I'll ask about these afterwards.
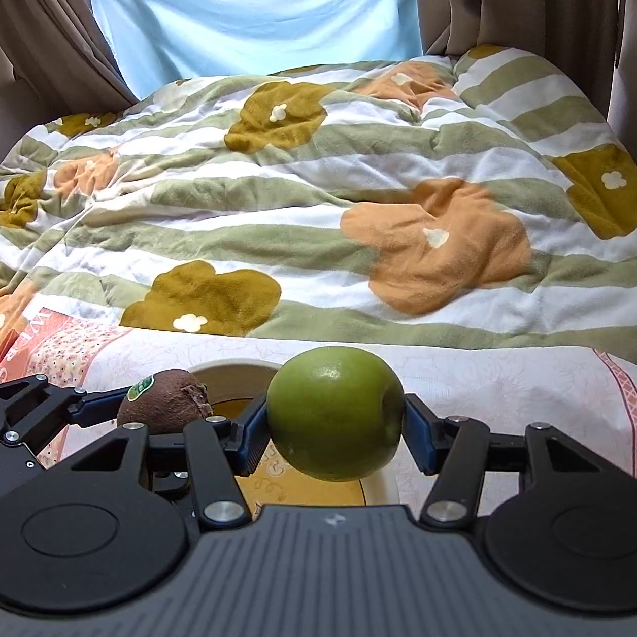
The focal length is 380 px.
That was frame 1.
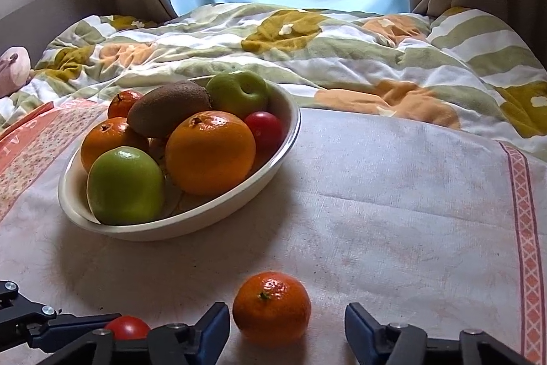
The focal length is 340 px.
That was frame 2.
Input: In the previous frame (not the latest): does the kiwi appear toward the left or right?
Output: left
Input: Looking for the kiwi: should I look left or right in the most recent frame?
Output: left
